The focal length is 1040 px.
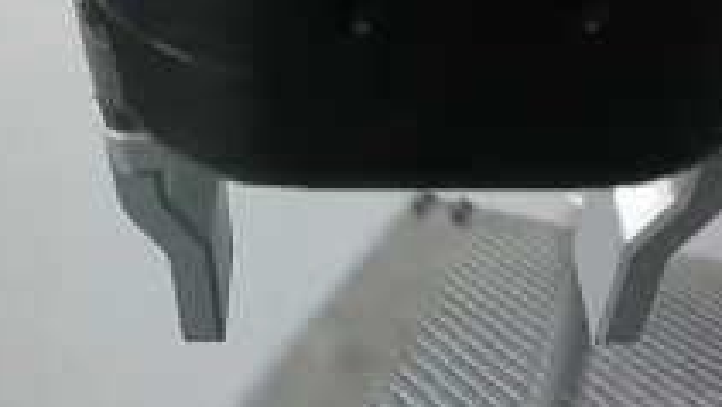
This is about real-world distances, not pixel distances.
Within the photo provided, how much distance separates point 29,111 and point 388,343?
0.99 meters

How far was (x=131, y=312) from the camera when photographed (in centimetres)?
145.5

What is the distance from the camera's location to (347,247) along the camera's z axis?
4.368ft

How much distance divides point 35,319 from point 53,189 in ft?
0.69

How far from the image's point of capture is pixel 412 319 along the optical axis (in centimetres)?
58.0

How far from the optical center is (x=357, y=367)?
0.52 metres

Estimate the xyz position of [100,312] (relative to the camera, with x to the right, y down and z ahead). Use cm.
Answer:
(-37.2, 15.6, 147.0)

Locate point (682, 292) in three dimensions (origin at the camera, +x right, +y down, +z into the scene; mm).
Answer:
(211, 59, 686)

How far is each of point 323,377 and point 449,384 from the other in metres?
0.06

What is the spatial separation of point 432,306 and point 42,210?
3.195 ft

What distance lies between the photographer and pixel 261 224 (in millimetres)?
1356

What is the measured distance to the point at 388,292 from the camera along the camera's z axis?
0.61 m

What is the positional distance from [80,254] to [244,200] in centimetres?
27.4

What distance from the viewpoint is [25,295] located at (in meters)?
1.50

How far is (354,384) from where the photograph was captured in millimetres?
497

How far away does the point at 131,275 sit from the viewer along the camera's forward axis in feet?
4.71

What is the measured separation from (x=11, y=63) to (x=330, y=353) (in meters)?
1.01

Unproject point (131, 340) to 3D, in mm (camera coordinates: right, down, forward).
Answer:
(-328, 196, 1470)
